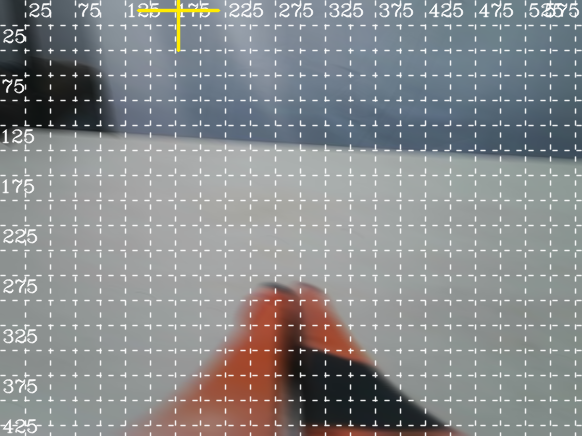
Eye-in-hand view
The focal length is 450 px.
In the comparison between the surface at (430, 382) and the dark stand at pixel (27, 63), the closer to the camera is the surface at (430, 382).
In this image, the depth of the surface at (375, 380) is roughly 7.5 centimetres.
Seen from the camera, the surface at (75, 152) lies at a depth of 63.8 centimetres.
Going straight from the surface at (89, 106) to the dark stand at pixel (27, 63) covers 16.2 centimetres.
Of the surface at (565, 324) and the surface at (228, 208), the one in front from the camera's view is the surface at (565, 324).
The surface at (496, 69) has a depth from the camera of 75.0 centimetres.
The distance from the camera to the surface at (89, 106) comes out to 90.7 centimetres.
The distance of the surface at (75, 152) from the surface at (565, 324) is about 61.8 centimetres.
